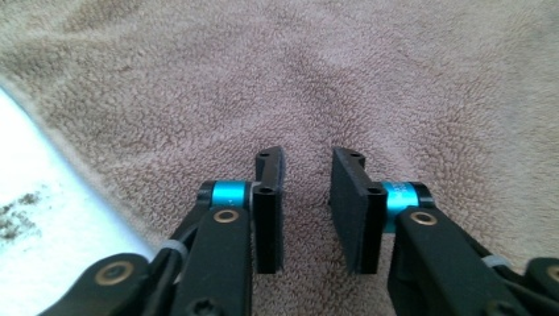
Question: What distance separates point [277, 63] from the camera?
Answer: 147 millimetres.

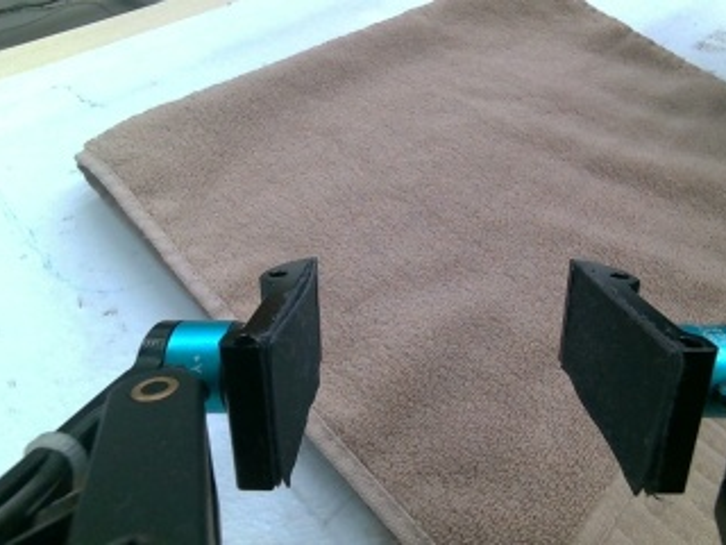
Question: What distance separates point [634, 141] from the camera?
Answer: 278 millimetres.

